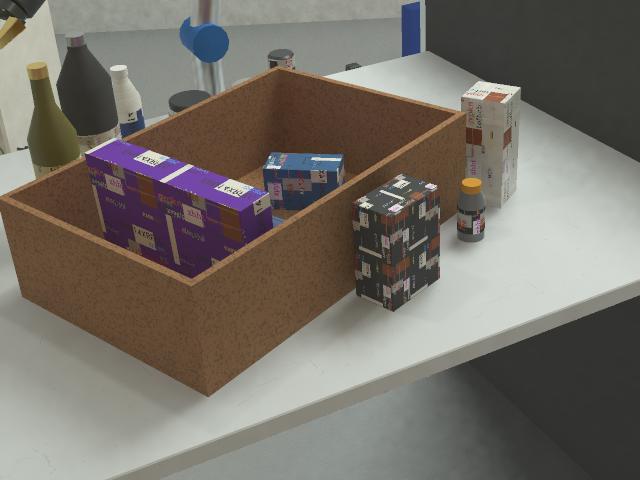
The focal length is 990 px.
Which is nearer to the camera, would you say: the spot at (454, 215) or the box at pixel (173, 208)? The box at pixel (173, 208).
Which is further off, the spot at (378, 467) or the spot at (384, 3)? The spot at (384, 3).
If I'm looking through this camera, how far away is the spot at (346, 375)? 1.28 m.
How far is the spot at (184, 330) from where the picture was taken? 1.23 m.
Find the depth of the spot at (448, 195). 1.59 m.
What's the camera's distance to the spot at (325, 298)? 1.40 m.
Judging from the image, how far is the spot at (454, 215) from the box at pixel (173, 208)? 0.50 m.
